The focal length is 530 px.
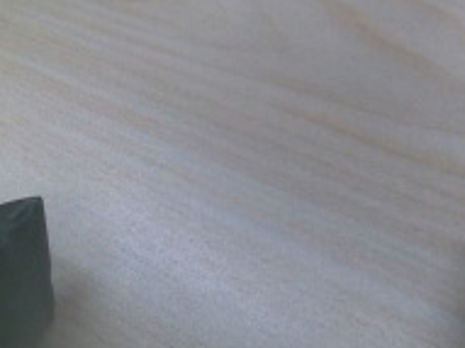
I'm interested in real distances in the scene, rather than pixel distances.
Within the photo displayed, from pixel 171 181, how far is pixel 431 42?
0.073m

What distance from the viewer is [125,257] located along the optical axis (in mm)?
104

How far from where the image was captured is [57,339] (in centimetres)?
9.6

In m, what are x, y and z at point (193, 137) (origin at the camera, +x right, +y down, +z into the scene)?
(-0.009, -0.008, 0.118)

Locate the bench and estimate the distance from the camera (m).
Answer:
[305,120], 0.120 m

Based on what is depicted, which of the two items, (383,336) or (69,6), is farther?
(69,6)

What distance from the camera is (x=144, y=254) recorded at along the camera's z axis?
4.12 inches

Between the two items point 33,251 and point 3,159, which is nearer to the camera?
point 33,251

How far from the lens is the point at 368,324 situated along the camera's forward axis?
0.097 meters

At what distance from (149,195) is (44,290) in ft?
0.098

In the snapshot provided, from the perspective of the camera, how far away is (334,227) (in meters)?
0.107

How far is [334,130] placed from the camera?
4.67 inches

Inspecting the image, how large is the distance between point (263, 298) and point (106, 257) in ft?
0.105

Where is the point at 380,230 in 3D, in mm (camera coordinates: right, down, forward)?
(30, 11, 106)

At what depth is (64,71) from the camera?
127 millimetres

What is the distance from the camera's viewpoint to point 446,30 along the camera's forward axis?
0.133 metres

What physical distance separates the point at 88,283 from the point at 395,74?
84 mm

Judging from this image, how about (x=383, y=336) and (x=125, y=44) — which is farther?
(x=125, y=44)
